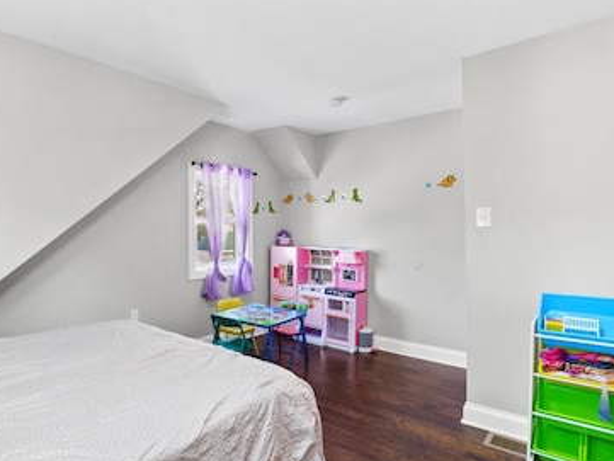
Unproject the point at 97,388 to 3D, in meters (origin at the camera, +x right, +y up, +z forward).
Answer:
(-0.89, -0.67, 1.46)

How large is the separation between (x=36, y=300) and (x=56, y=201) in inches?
30.8

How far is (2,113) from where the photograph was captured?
6.31 ft

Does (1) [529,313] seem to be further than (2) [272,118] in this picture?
No

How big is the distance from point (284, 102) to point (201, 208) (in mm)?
1329

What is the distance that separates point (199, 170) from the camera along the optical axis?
149 inches

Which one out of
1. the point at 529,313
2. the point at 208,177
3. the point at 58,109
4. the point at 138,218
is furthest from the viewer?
the point at 208,177

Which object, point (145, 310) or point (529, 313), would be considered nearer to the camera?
point (529, 313)

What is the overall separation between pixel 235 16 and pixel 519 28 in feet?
5.41

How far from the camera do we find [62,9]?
1.78 m

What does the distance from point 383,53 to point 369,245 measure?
2.27 metres

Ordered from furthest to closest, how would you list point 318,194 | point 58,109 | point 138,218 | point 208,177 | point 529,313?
point 318,194 > point 208,177 > point 138,218 > point 529,313 > point 58,109

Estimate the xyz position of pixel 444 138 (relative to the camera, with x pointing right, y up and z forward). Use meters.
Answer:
(1.25, 0.90, 4.09)

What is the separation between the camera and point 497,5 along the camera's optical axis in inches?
88.1

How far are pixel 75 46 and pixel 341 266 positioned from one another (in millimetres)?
3264

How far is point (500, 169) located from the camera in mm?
2748

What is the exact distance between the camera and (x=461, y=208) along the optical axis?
4011 millimetres

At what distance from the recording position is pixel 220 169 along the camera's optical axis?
396 centimetres

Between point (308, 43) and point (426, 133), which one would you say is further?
point (426, 133)

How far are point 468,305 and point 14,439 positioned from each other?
2.65 meters

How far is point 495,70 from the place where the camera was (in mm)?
2750

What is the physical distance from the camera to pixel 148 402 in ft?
4.51

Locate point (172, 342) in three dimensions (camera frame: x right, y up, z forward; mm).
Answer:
(-798, -649, 2085)
